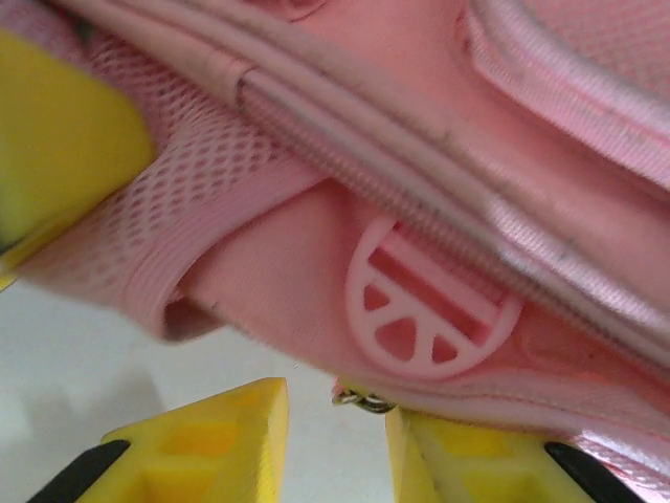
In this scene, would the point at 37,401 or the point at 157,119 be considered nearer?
the point at 157,119

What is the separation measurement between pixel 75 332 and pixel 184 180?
0.546 ft

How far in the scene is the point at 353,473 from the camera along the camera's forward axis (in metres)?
0.17

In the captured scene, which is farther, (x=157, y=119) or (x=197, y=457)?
(x=157, y=119)

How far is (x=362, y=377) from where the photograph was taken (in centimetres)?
7.6

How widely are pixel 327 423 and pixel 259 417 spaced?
11.1 centimetres

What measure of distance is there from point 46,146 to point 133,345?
0.15 metres

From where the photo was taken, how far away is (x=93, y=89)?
7.6 centimetres

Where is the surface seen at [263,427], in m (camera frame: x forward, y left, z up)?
(0.068, 0.012, -0.029)

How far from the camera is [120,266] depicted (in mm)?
76

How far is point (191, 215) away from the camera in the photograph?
0.260ft

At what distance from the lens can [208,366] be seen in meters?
0.19

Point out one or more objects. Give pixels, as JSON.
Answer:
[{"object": "small metal zip ring", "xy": [363, 398]}]

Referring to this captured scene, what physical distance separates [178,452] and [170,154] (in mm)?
56

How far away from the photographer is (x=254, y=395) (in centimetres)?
8.2

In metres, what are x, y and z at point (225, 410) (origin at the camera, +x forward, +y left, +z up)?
(0.075, 0.020, -0.029)

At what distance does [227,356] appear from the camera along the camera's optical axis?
18.6 cm

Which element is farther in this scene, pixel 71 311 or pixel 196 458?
pixel 71 311
